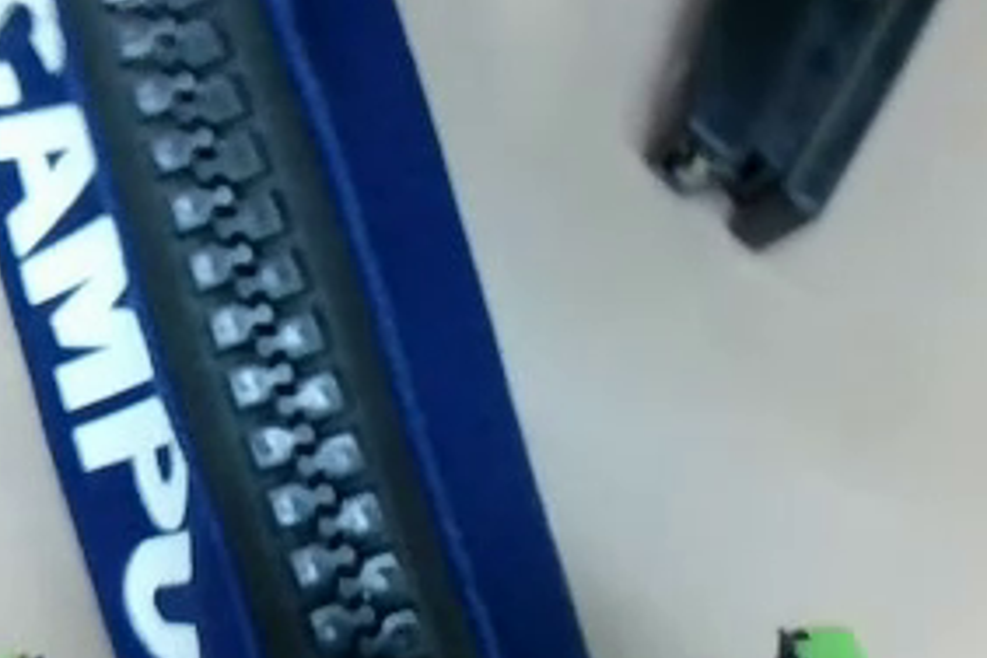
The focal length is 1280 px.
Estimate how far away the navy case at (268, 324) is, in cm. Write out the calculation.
Actual size: about 8.3 cm
Endpoints: (34, 381), (477, 275)
Apparent size = sqrt((477 - 34)^2 + (381 - 275)^2) = 456 px
Depth = focal length * actual size / apparent size = 1280 * 8.3 / 456 = 23.3 cm
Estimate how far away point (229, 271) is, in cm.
15.7
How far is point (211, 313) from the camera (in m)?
0.157
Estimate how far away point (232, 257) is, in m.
0.157
